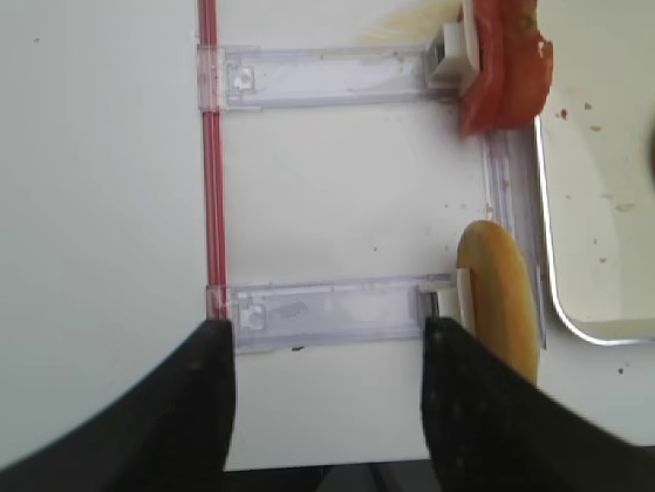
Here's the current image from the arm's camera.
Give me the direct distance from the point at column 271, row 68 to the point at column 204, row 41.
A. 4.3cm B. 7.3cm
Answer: A
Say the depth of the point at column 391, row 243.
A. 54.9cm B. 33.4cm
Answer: B
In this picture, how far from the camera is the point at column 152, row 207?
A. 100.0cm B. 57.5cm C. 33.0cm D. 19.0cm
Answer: C
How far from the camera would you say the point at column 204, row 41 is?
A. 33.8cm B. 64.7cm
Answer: A
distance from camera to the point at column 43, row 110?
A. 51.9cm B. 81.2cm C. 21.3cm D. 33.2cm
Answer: D
